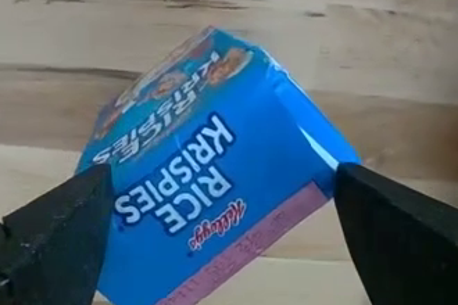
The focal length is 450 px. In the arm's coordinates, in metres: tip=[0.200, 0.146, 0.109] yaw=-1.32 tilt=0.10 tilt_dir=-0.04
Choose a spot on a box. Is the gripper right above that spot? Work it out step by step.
Box: at (222, 147)
Spot straight below the gripper: (230, 181)
Offset right in the picture ≈ -0.003 m
Offset up in the picture ≈ 0.009 m
Picture right, in the arm's axes = (cos(yaw), sin(yaw)) = (cos(-1.32), sin(-1.32)) = (0.248, -0.969)
Picture up, in the arm's axes = (-sin(yaw), cos(yaw)) = (0.969, 0.248)
Move = offset right × picture right + offset up × picture up = -0.003 × (0.248, -0.969) + 0.009 × (0.969, 0.248) = (0.008, 0.005) m
Goal = tip + move = (0.200, 0.146) + (0.008, 0.005) = (0.208, 0.151) m
Distance to move = √(0.008² + 0.005²) = 0.009 m
Lined up (within 0.02 m)? 0.009 < 0.02, so yes
